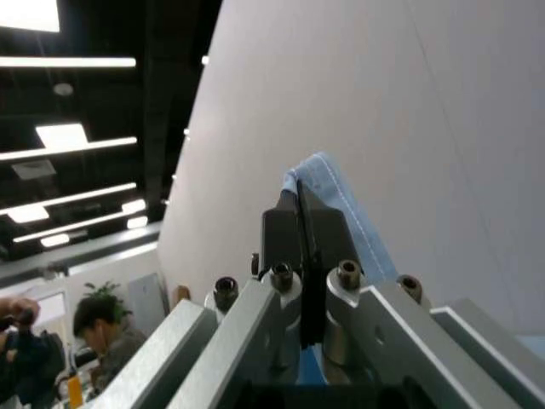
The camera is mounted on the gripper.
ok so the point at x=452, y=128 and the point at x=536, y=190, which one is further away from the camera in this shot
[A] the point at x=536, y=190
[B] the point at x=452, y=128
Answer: B
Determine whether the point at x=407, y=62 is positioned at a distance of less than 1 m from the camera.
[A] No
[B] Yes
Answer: B
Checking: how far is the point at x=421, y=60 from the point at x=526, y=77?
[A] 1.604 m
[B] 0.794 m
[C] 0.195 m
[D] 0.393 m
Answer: C
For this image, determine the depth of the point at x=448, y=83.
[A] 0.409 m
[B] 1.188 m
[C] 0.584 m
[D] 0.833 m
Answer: C
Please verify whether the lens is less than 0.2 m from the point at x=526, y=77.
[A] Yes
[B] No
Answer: B
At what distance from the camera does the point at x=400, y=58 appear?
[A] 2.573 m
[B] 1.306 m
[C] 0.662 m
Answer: C
